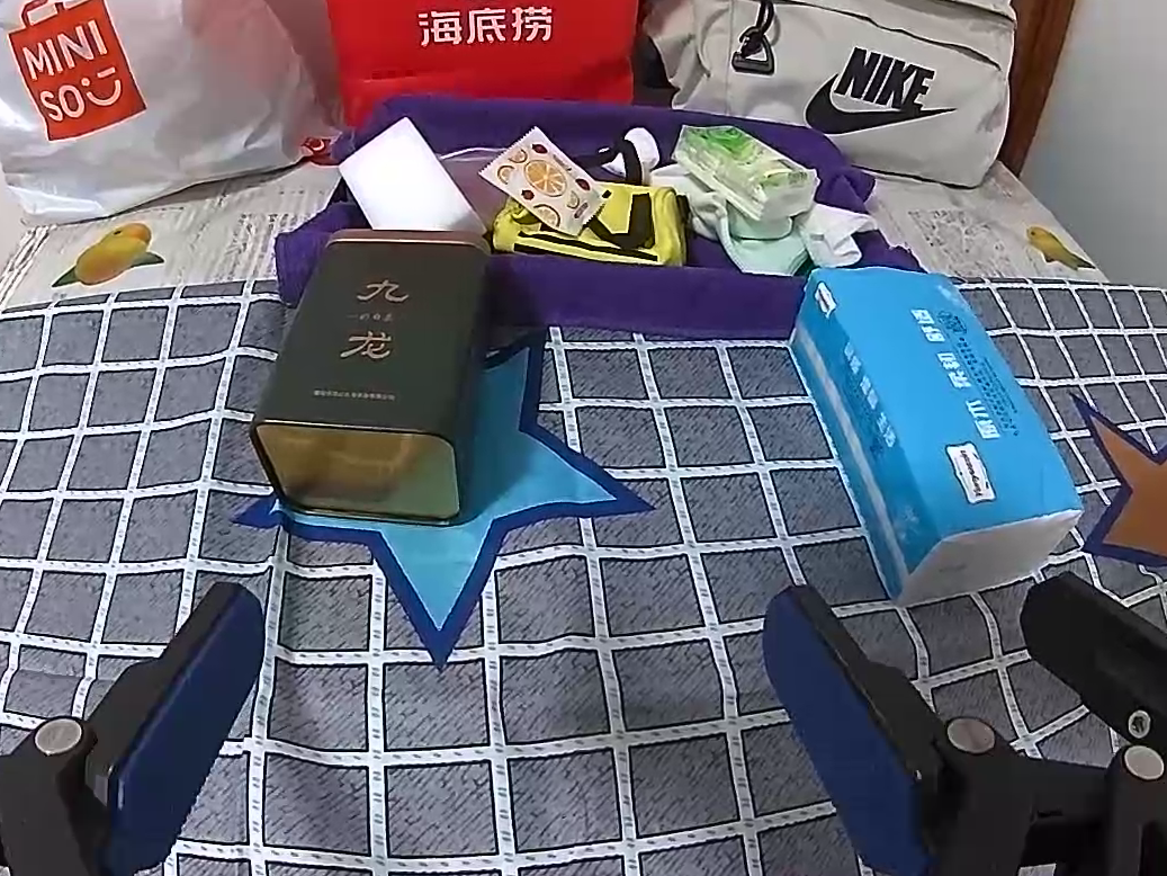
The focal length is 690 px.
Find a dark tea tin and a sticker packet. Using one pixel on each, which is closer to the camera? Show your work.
Dark tea tin: at (375, 377), depth ~ 25.4 cm
Sticker packet: at (544, 180), depth ~ 37.8 cm
Depths: 25.4 < 37.8
Closer: dark tea tin
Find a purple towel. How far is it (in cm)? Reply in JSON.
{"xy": [639, 298], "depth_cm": 34.3}
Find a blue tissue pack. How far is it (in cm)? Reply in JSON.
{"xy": [932, 428], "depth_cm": 24.2}
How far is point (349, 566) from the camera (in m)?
0.27
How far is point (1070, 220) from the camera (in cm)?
57.9
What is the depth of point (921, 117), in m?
0.46
